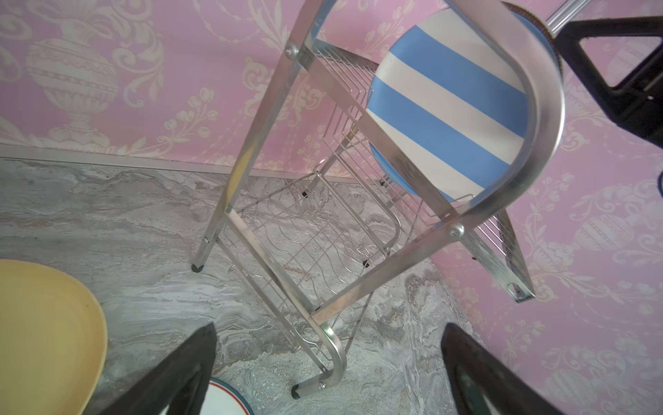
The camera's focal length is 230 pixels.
Prompt: Is the yellow plate located at (54, 336) farther from the camera than the dish rack located at (314, 249)? Answer farther if so, closer if not.
Response: Closer

Prompt: left or right: which way should the yellow plate located at (54, 336) move to be centred horizontally in the shot?
Response: Right

Prompt: relative to the dish rack located at (314, 249), is the yellow plate located at (54, 336) down or up in the photo
Response: Down

Prompt: Which way across the photo must the yellow plate located at (54, 336) be dragged so that it reaches the dish rack located at (314, 249)? Answer right or left.
Response: Right

